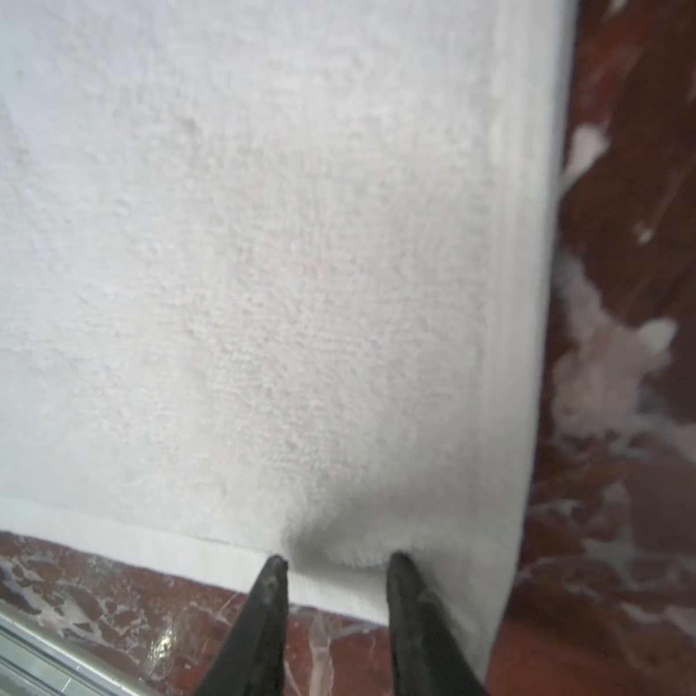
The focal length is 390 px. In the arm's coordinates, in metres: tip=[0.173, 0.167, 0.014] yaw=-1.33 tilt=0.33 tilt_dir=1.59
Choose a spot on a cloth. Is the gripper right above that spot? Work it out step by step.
Cloth: at (152, 241)
Spot straight below the gripper: (333, 561)
Gap right in the picture ≈ -0.039 m
Gap up in the picture ≈ 0.070 m
Picture right, in the arm's axes = (cos(yaw), sin(yaw)) = (cos(-1.33), sin(-1.33)) = (0.238, -0.971)
Picture up, in the arm's axes = (-sin(yaw), cos(yaw)) = (0.971, 0.238)
Move = gap right × picture right + gap up × picture up = -0.039 × (0.238, -0.971) + 0.070 × (0.971, 0.238) = (0.059, 0.055) m
Target = tip + move = (0.173, 0.167) + (0.059, 0.055) = (0.232, 0.222) m
Length of the move = √(0.059² + 0.055²) = 0.081 m
Lined up (within 0.02 m)? 0.081 ≥ 0.02, so no
